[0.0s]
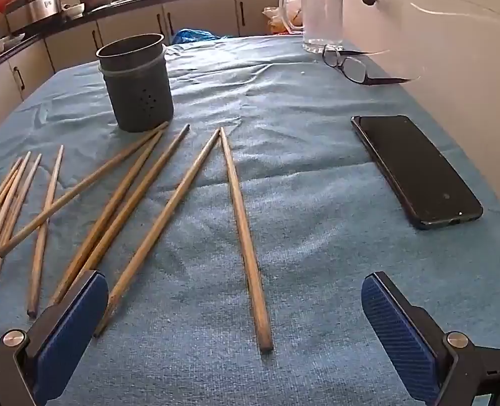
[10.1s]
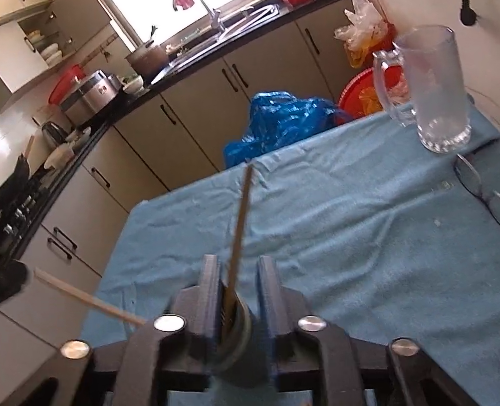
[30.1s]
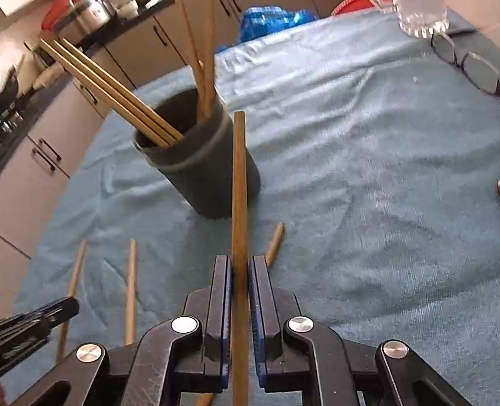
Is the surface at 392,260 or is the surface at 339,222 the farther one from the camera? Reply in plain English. Measured from the camera, the farther of the surface at 392,260 and the surface at 339,222 is the surface at 339,222.
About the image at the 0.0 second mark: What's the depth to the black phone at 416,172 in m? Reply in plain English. The black phone at 416,172 appears at a camera distance of 0.24 metres.
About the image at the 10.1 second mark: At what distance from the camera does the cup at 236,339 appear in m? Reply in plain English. Judging by eye, the cup at 236,339 is 0.22 metres from the camera.
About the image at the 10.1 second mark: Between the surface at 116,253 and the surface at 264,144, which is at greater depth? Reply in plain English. For the surface at 116,253 versus the surface at 264,144, the deeper object is the surface at 264,144.
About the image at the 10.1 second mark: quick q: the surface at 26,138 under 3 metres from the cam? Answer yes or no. Yes.
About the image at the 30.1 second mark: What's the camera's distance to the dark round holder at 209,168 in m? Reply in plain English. The dark round holder at 209,168 is at a depth of 0.24 metres.
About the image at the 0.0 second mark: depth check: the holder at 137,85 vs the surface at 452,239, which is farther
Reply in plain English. Of the holder at 137,85 and the surface at 452,239, the one with the larger depth is the holder at 137,85.
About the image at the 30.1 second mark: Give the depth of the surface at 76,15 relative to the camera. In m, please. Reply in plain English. The image puts the surface at 76,15 at a depth of 1.19 metres.
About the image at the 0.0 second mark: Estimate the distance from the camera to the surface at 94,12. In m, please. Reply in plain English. Judging by eye, the surface at 94,12 is 1.23 metres from the camera.
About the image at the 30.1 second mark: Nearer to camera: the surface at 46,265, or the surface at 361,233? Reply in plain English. Comparing the surface at 46,265 with the surface at 361,233, the nearer to the camera is the surface at 361,233.
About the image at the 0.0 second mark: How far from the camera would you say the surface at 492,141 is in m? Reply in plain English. The estimated depth of the surface at 492,141 from the camera is 0.35 metres.
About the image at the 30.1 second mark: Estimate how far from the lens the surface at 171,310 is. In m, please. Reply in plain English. Relative to the camera, the surface at 171,310 sits at a depth of 0.25 metres.
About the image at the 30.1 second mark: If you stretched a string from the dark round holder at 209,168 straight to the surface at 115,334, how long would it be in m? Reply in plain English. The segment joining the dark round holder at 209,168 and the surface at 115,334 has a length of 0.18 metres.
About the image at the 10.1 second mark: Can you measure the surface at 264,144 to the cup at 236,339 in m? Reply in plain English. The straight-line distance between the surface at 264,144 and the cup at 236,339 is 0.72 metres.
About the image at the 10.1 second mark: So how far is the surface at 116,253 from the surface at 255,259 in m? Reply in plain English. The estimated distance from the surface at 255,259 to the surface at 116,253 is 0.33 metres.
